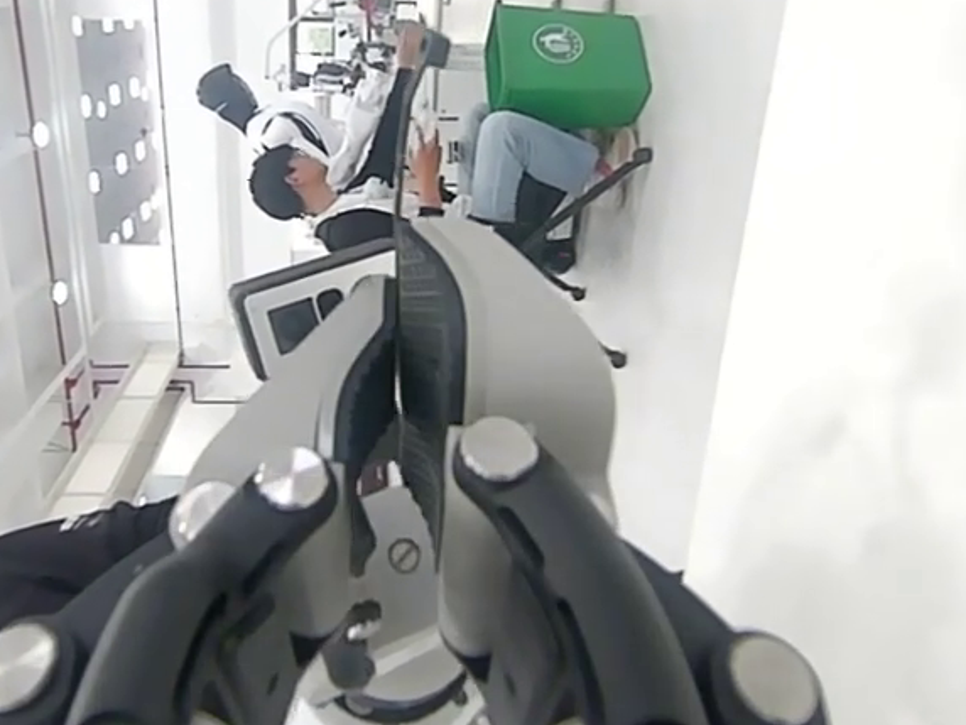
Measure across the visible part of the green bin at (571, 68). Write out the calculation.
Physical size ≈ 37.7 cm
Edge pixels: (564, 129), (572, 11)
Apparent size = √((572 − 564)² + (129 − 11)²) = 118 px
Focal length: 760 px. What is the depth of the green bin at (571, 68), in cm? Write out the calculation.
Depth = focal length × physical size ÷ apparent size = 760 × 37.7 ÷ 118 = 242.8 cm
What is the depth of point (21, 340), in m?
7.01
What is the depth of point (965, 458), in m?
0.28
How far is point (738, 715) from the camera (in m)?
0.06
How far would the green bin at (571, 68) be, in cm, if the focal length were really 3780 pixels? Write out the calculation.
Depth = focal length × physical size ÷ apparent size = 3780 × 37.7 ÷ 118 = 1207.7 cm
